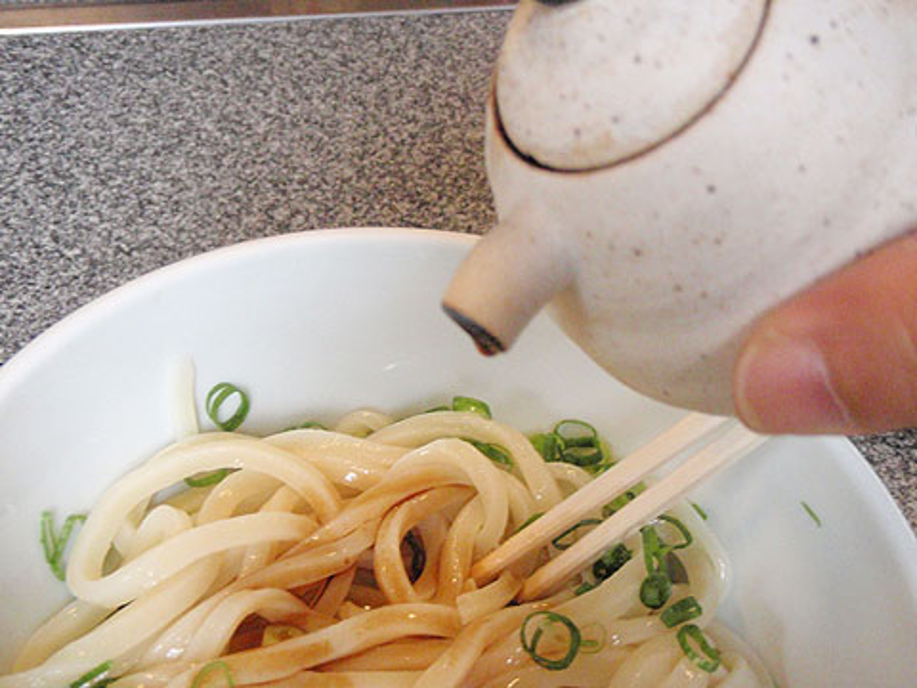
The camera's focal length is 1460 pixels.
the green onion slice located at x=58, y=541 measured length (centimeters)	1.6
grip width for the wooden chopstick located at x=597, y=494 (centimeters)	0.6
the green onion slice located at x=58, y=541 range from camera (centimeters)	37.0
